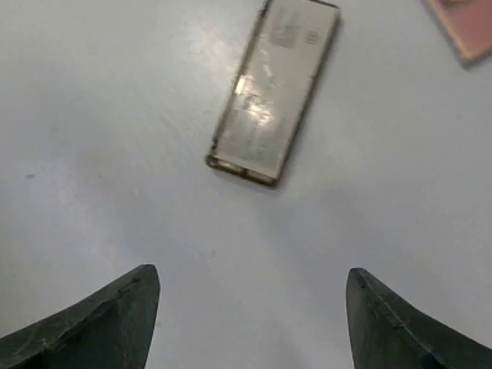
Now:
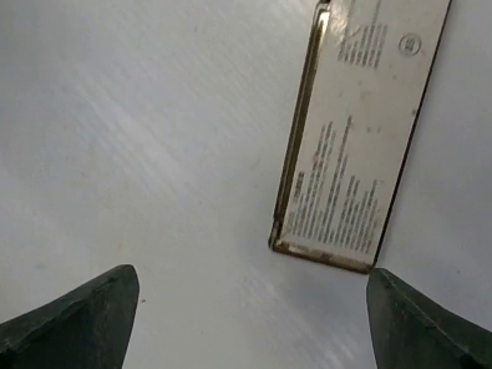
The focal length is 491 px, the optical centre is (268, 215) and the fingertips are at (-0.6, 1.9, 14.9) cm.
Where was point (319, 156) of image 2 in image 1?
[249, 100]
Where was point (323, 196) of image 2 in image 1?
[247, 127]
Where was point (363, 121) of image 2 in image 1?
[279, 80]
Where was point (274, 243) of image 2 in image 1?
[209, 159]
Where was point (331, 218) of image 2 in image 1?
[251, 143]
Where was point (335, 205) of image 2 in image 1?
[255, 133]
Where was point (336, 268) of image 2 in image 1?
[251, 181]
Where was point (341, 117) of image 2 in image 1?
[266, 76]
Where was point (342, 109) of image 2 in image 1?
[267, 71]
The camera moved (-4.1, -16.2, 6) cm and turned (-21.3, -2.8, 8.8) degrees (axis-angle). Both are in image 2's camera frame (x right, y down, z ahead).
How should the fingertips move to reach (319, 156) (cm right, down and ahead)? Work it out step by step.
Match in image 1: (249, 100)
Lens distortion: small
Corrected for the turn = (249, 100) rotated by (21.3, 2.8, -8.8) degrees = (236, -118)
Parallax in y = -118 - 156 = -274 px
Pixels from centre = -118 - 215 = -333 px
Depth = (focal length × move down - pixels from centre × move ahead) / parallax = (491 × (-16.2) - (-333) × 6) / (-274) = (-7954.2 - (-1998)) / (-274) = -5956.2 / (-274) = 21.7 cm
Right of the camera = (x - centre x) × depth / focal length = (319 - 268) × 21.7 / 491 = 2.3 cm
Down from the camera = (y - centre y) × depth / focal length = (156 - 215) × 21.7 / 491 = -2.6 cm
Offset = (right, down, depth) - fingertips = (2.3, -2.6, 21.7) - (-0.6, 1.9, 14.9) = (2.9, -4.5, 6.8) cm
Between the fingers? no
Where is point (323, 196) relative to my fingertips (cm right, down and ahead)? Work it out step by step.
Match in image 1: (247, 127)
Lens distortion: small
Corrected for the turn = (247, 127) rotated by (21.3, 2.8, -8.8) degrees = (239, -81)
Parallax in y = -81 - 196 = -277 px
Pixels from centre = -81 - 215 = -296 px
Depth = (focal length × move down - pixels from centre × move ahead) / parallax = (491 × (-16.2) - (-296) × 6) / (-277) = (-7954.2 - (-1776)) / (-277) = -6178.2 / (-277) = 22.3 cm
Right of the camera = (x - centre x) × depth / focal length = (323 - 268) × 22.3 / 491 = 2.5 cm
Down from the camera = (y - centre y) × depth / focal length = (196 - 215) × 22.3 / 491 = -0.9 cm
Offset = (right, down, depth) - fingertips = (2.5, -0.9, 22.3) - (-0.6, 1.9, 14.9) = (3.1, -2.8, 7.4) cm
Between the fingers? no
